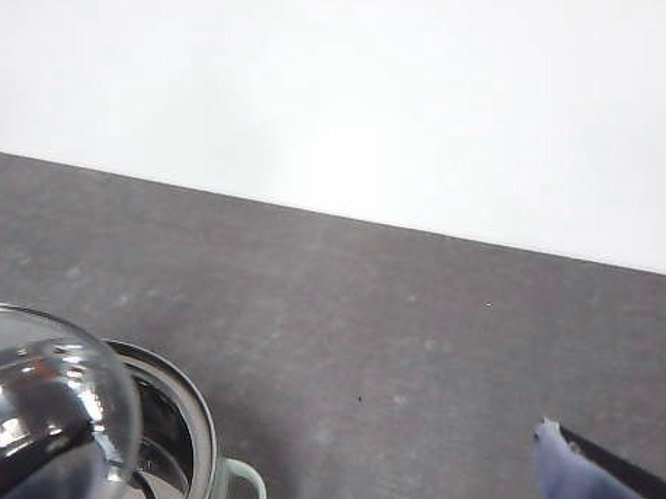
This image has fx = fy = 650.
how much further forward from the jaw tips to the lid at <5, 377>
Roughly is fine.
Around 29 cm forward.

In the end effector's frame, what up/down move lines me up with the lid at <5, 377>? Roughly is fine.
Go 14 cm down.

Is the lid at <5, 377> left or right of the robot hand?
From what I can see, left.

